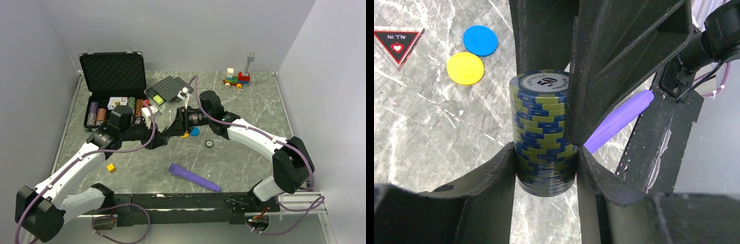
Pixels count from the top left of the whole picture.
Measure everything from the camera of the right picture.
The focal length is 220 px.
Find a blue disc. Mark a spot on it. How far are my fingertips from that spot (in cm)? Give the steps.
Where the fingertips would meet: pixel (548, 149), depth ≈ 14.9 cm
Blue disc: pixel (480, 40), depth ≈ 33.2 cm
Ahead = object depth − fingertip depth = 33.2 − 14.9 = 18.3 cm
Right of the fingertips ≈ -11.2 cm
Down from the fingertips ≈ -14.3 cm
Total distance = √(ahead² + right² + down²) = √(18.3² + (-11.2)² + (-14.3)²) = 25.8 cm
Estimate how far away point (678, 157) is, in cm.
41.3
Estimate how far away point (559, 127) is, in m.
0.11
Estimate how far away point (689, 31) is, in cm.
10.5
